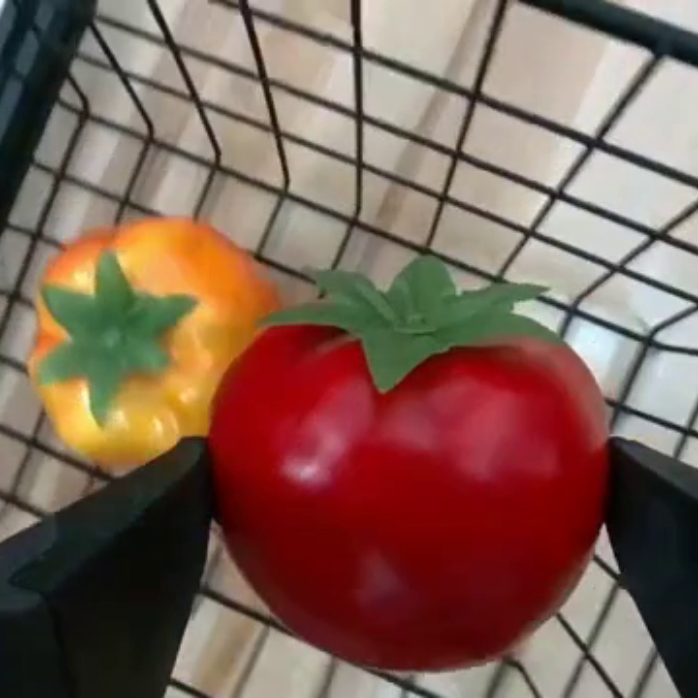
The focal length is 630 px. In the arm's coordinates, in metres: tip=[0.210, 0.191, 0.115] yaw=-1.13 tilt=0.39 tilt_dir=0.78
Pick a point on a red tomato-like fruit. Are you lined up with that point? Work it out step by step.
Red tomato-like fruit: pixel (410, 423)
Going straight down, the gripper lands at: (410, 464)
Gap right in the image ≈ 0.001 m
Gap up in the image ≈ 0.009 m
Image right, in the arm's axes = (cos(yaw), sin(yaw)) = (cos(-1.13), sin(-1.13)) = (0.427, -0.904)
Image up, in the arm's axes = (-sin(yaw), cos(yaw)) = (0.904, 0.427)
Move = gap right · image right + gap up · image up = 0.001 · (0.427, -0.904) + 0.009 · (0.904, 0.427) = (0.009, 0.003) m
Target = tip + move = (0.210, 0.191) + (0.009, 0.003) = (0.219, 0.194) m
Length of the move = √(0.009² + 0.003²) = 0.009 m
Lined up (within 0.02 m)? 0.009 < 0.02, so yes
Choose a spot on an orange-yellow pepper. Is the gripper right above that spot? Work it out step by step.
Orange-yellow pepper: pixel (156, 301)
Going straight down, the gripper lands at: (410, 464)
Gap right in the image ≈ -0.072 m
Gap up in the image ≈ 0.034 m
Image right, in the arm's axes = (cos(yaw), sin(yaw)) = (cos(-1.13), sin(-1.13)) = (0.427, -0.904)
Image up, in the arm's axes = (-sin(yaw), cos(yaw)) = (0.904, 0.427)
Move = gap right · image right + gap up · image up = -0.072 · (0.427, -0.904) + 0.034 · (0.904, 0.427) = (0.000, 0.080) m
Target = tip + move = (0.210, 0.191) + (0.000, 0.080) = (0.210, 0.271) m
Length of the move = √(0.000² + 0.080²) = 0.080 m
Lined up (within 0.02 m)? 0.080 ≥ 0.02, so no
